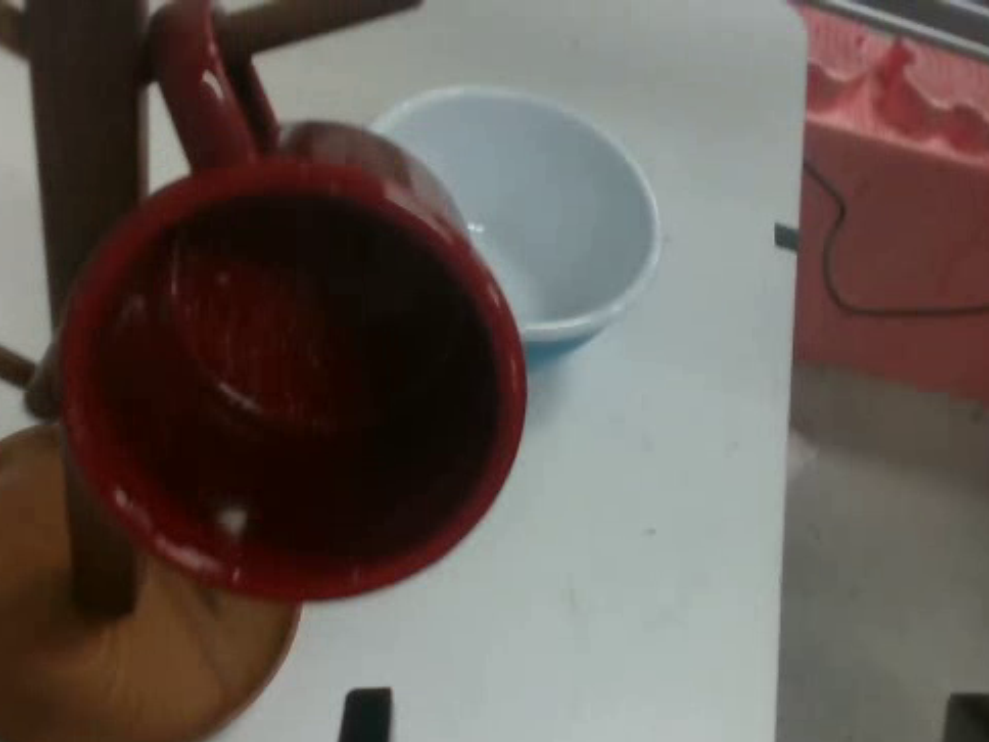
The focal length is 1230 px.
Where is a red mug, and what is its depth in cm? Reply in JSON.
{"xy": [293, 387], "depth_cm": 33.6}
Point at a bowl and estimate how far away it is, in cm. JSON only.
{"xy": [556, 203], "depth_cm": 59.9}
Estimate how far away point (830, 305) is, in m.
1.327
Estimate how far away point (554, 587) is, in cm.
53.6
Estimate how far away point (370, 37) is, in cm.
69.2
